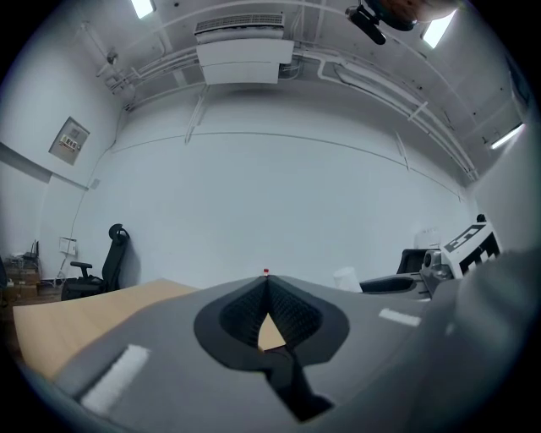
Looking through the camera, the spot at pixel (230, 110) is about 1.225 meters away.
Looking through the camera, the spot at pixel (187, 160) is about 1.013 meters away.
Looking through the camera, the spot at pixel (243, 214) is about 0.927 meters away.
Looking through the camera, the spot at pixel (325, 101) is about 1.327 meters away.
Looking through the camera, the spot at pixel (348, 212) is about 0.958 meters away.
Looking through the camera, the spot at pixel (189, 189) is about 0.955 meters away.
